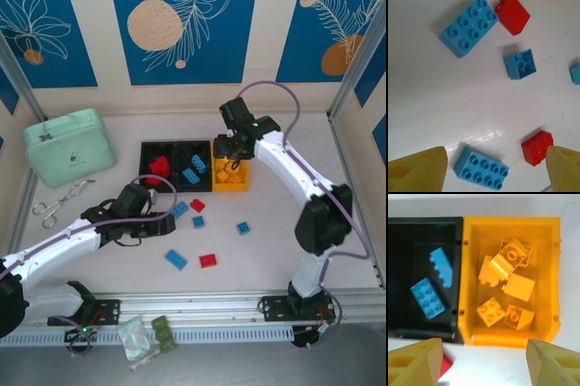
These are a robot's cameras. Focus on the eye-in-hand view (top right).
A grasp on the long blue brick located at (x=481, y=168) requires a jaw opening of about 3.2 centimeters.
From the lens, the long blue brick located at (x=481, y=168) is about 18.4 centimeters away.
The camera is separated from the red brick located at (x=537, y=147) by 22.9 centimeters.
